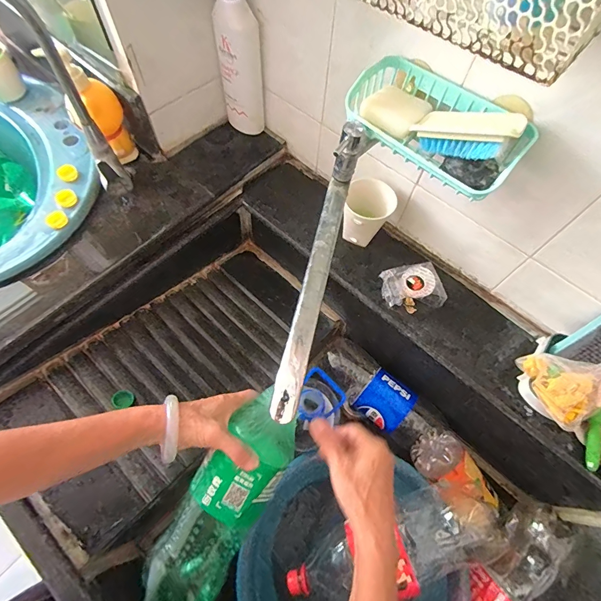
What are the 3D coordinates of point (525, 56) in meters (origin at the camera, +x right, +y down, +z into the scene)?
(0.178, -0.194, 0.281)

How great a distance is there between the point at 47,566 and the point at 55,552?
1.5cm

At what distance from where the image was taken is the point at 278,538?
592mm

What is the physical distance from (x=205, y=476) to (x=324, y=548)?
32.7cm

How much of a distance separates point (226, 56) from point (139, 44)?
5.41 inches

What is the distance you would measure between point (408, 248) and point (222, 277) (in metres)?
0.39

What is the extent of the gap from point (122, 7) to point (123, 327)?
0.49 meters

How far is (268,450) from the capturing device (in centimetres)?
38.1

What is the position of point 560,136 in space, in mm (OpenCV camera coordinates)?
(286, -180, 390)

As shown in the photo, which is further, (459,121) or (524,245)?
(524,245)

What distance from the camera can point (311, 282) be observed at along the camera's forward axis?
407 millimetres

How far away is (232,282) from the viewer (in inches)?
30.50

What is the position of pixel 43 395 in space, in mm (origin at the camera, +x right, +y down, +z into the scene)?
(-406, 150, 561)

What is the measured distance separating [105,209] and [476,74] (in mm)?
595

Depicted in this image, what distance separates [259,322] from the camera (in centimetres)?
72.1

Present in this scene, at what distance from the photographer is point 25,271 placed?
0.57m

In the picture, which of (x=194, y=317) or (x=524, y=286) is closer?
(x=524, y=286)

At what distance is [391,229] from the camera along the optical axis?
663 mm

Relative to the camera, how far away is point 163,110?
24.95 inches

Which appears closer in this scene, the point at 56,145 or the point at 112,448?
the point at 112,448

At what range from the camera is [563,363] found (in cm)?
50.0

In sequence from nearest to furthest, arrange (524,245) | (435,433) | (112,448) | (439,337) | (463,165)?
(112,448) → (463,165) → (524,245) → (439,337) → (435,433)

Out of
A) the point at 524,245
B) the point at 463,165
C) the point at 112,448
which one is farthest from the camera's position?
the point at 524,245
